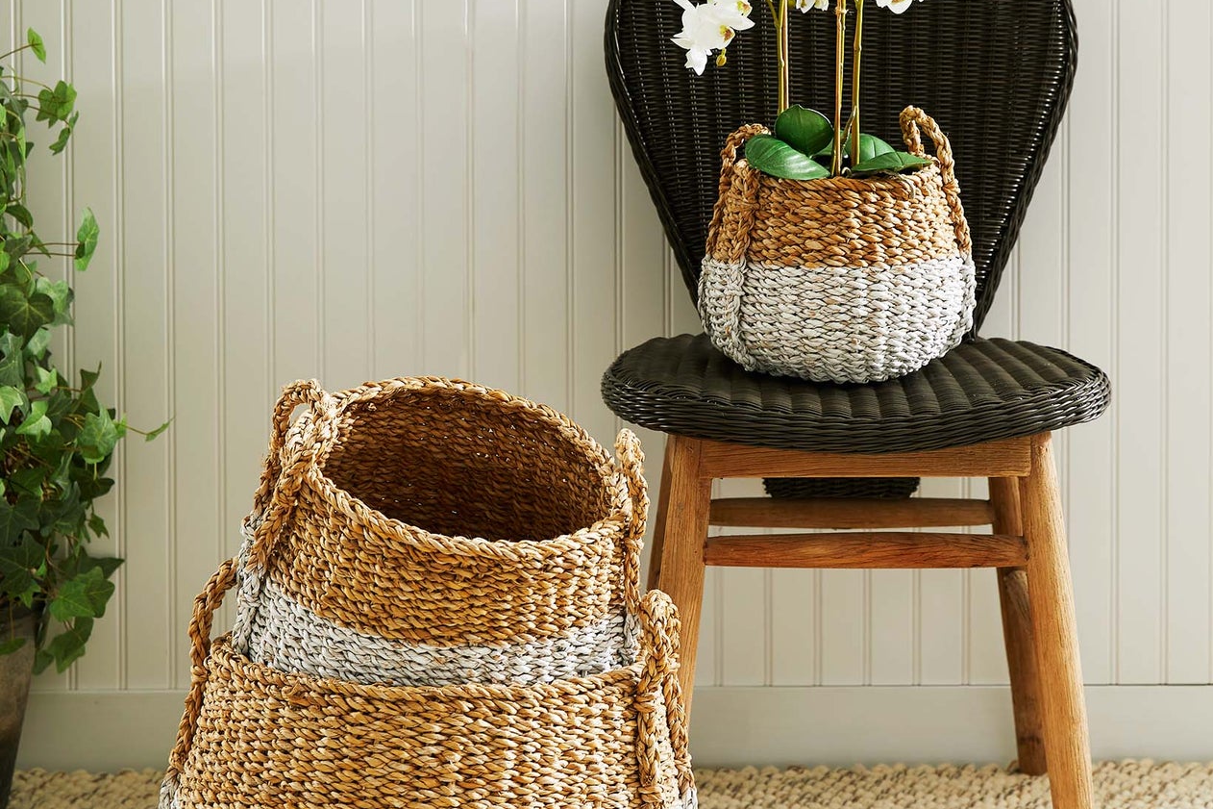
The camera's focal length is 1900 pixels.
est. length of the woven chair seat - 0.45 m.
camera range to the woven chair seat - 1.67 m.
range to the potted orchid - 1.73 m.
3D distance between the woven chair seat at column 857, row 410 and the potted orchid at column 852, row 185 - 0.21 m.
